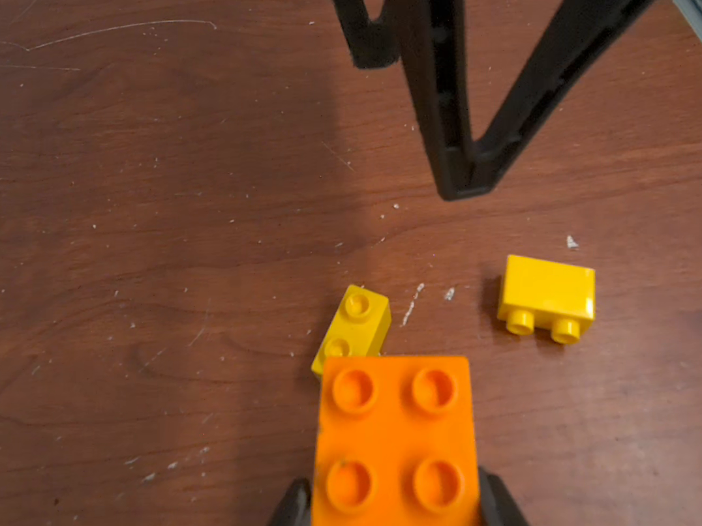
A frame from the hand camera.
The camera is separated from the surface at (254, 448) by 0.16 m.
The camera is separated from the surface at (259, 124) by 0.22 m.
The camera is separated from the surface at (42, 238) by 0.21 m.
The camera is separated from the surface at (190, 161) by 0.22 m.
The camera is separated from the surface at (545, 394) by 0.15 m.
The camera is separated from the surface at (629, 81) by 0.20 m.
